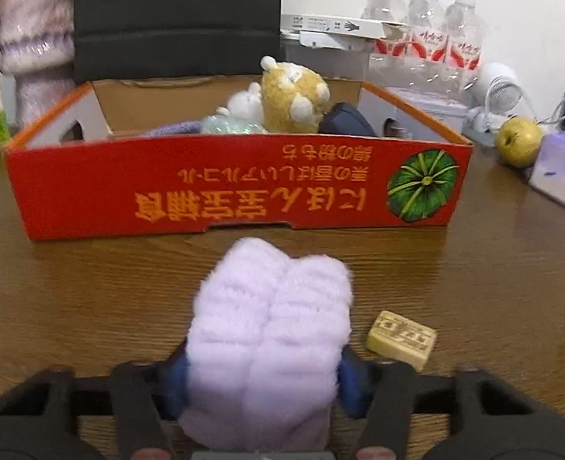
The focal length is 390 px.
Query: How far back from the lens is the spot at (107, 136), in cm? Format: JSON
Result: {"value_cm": 40.2}
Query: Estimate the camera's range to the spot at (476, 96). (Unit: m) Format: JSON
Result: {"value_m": 0.514}
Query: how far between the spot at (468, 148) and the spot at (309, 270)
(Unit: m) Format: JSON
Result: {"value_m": 0.183}
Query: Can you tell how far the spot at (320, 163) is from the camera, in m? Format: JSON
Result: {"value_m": 0.239}
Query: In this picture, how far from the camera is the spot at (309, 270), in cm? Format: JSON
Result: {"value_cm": 14.1}
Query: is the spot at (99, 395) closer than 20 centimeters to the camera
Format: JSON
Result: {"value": true}
